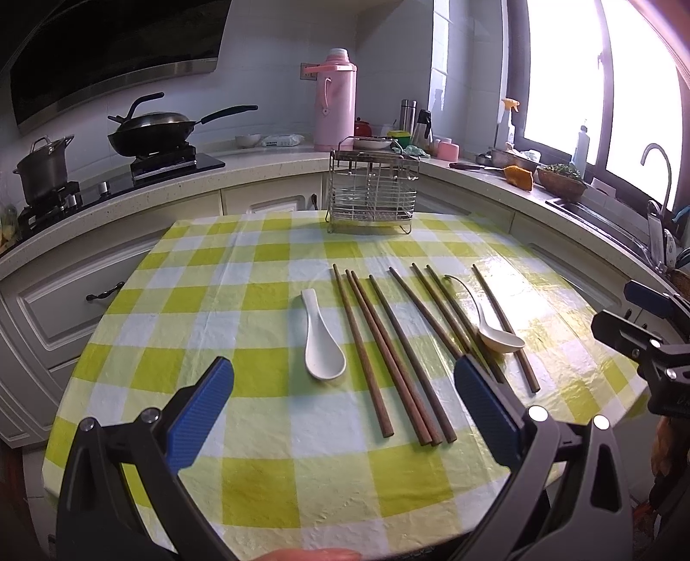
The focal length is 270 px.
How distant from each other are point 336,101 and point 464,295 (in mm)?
702

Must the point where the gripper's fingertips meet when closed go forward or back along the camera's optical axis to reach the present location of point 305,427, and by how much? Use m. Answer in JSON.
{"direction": "forward", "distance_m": 0.062}

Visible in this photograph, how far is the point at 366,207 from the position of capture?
18.20 inches

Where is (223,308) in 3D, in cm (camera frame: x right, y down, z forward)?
(-14.7, 3.0, 30.0)

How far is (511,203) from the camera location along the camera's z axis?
1.858 feet

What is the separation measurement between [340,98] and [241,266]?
647 mm

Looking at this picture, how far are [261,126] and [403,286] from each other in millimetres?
1095

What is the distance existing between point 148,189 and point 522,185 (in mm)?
1006

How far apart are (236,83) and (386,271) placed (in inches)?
43.27

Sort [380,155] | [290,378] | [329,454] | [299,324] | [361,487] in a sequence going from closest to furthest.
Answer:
[361,487]
[329,454]
[290,378]
[299,324]
[380,155]

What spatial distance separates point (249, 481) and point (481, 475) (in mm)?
182

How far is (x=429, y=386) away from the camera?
22.4cm

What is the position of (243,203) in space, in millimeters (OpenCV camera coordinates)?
(-257, -208, 628)

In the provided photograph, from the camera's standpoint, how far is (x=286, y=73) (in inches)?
36.84

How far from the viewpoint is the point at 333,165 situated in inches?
16.43

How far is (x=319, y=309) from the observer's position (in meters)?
0.312

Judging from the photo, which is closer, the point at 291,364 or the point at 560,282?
the point at 291,364

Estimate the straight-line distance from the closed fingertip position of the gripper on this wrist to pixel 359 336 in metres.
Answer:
0.148

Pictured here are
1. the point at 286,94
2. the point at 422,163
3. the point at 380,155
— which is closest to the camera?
the point at 380,155

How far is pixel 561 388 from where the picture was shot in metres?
0.212

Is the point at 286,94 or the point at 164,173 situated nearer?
the point at 164,173

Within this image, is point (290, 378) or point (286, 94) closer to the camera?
point (290, 378)

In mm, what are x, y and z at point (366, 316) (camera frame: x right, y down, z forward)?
(25, 37, 302)

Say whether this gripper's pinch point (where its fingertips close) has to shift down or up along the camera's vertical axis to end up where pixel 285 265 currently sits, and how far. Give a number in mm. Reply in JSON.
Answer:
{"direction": "up", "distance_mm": 62}

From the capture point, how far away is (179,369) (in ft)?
0.725

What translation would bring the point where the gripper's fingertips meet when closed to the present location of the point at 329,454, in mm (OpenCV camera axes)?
(-11, 95, 44)

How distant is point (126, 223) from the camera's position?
1.464ft
